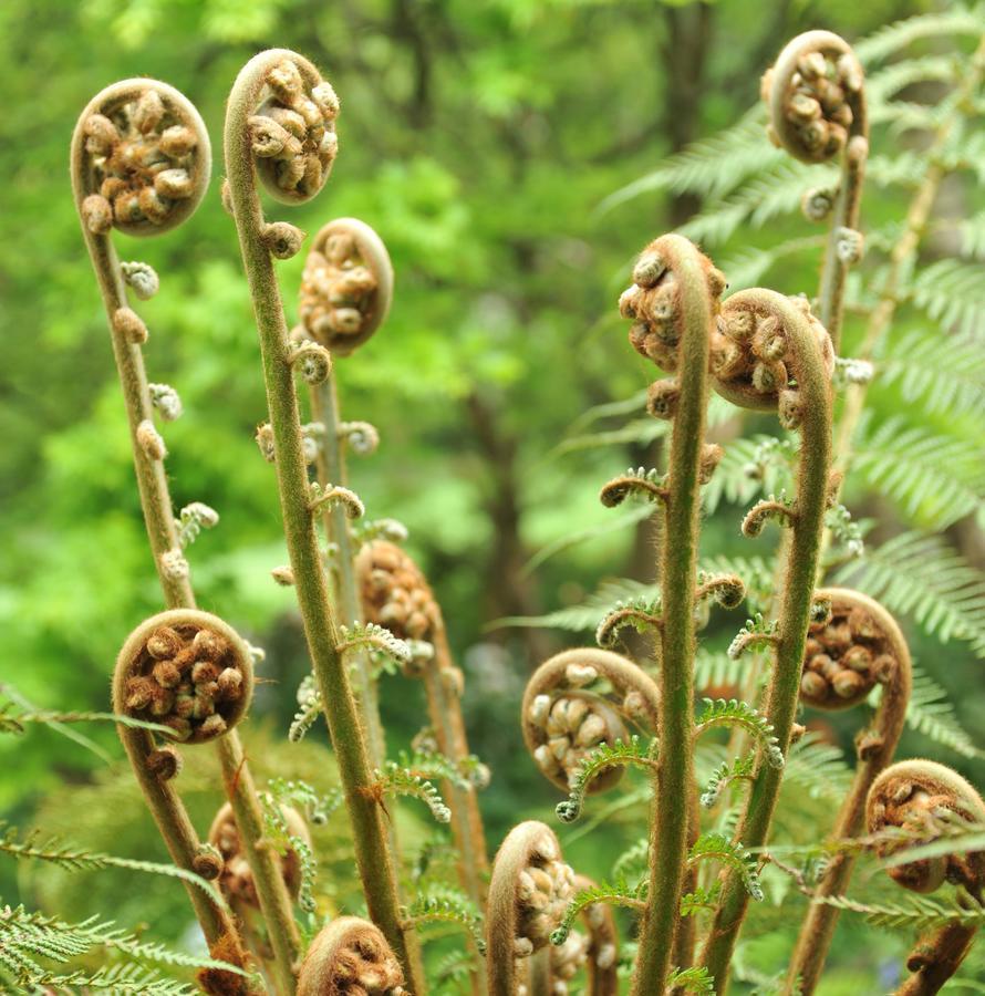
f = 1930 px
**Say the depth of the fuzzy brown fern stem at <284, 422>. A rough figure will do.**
25 inches

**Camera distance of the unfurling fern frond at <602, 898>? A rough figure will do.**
24 inches

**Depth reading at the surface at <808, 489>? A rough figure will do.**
24 inches

